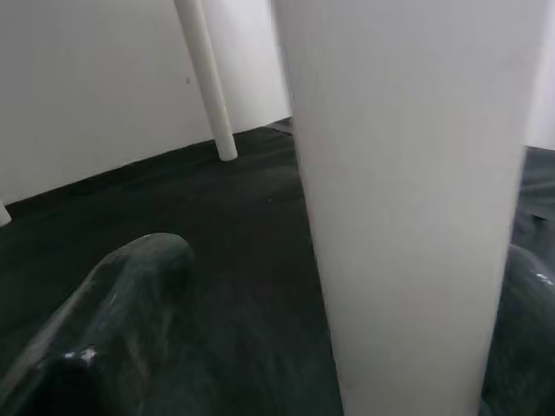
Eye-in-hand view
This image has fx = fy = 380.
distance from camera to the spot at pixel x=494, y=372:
6.9cm
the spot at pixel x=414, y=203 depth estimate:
5.7cm
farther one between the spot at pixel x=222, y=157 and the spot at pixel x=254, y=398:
The spot at pixel x=222, y=157
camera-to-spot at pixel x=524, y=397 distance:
6.4cm
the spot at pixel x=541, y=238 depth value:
25.9cm
